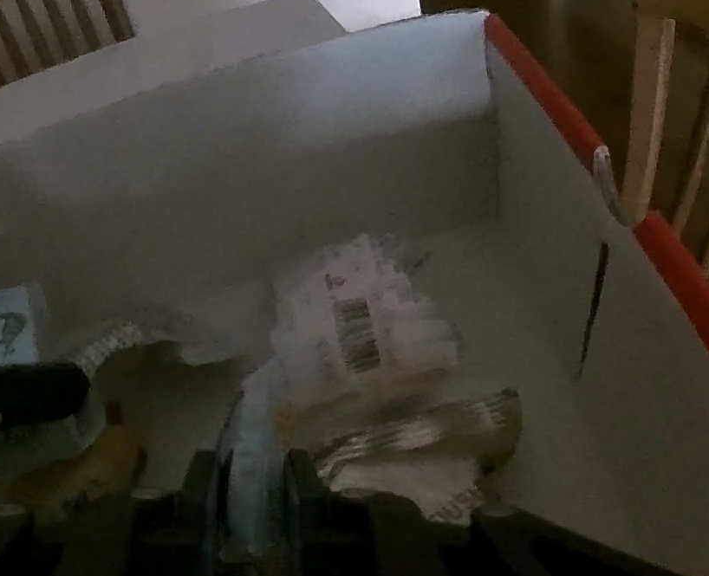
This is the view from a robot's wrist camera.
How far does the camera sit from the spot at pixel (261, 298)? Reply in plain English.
As far as I can tell, the spot at pixel (261, 298) is 295 millimeters from the camera.
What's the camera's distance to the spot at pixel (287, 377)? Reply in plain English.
The scene depth at the spot at pixel (287, 377) is 211 millimeters.
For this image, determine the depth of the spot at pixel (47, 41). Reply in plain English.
The camera's distance to the spot at pixel (47, 41) comes out to 1074 millimeters.
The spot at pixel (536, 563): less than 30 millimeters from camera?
No
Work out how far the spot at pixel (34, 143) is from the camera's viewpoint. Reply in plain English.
As far as I can tell, the spot at pixel (34, 143) is 230 millimeters from the camera.
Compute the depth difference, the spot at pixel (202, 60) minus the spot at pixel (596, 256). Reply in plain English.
The spot at pixel (202, 60) is farther from the camera than the spot at pixel (596, 256) by 290 millimeters.
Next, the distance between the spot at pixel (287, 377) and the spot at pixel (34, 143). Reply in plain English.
The straight-line distance between the spot at pixel (287, 377) and the spot at pixel (34, 143) is 137 millimeters.
